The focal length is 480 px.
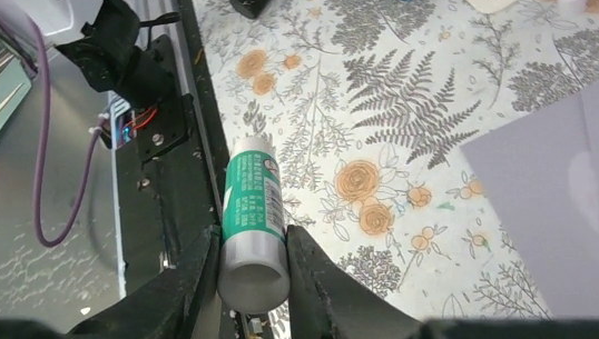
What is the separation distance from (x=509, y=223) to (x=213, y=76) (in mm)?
375

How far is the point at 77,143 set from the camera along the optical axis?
655mm

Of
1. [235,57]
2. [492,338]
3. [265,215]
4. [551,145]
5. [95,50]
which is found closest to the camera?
[492,338]

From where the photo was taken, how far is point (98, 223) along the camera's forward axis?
55.6cm

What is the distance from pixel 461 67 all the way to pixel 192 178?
28.9 cm

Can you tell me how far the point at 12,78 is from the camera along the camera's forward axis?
84.2cm

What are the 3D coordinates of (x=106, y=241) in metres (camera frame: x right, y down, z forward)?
(-0.224, 0.084, 0.537)

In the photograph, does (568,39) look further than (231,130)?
No

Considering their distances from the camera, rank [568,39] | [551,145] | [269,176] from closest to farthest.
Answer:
[269,176], [551,145], [568,39]

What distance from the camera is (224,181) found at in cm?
50.3

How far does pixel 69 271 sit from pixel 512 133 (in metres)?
0.48

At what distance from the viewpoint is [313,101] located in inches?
19.39

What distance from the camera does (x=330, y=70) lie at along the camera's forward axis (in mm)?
501

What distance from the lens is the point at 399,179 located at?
1.351 feet

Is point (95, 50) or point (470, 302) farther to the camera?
point (95, 50)

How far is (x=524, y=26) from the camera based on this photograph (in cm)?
42.4

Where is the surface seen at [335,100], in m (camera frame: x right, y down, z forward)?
(0.034, -0.068, 0.480)

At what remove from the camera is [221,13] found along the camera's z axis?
2.088 ft

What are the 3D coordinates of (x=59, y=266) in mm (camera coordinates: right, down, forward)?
(-290, 117, 554)

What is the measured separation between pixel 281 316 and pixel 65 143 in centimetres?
45.1

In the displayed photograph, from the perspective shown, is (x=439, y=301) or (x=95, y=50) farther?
(x=95, y=50)

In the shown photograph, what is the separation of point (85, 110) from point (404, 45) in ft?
1.53

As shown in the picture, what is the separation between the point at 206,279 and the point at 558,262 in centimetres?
30.1
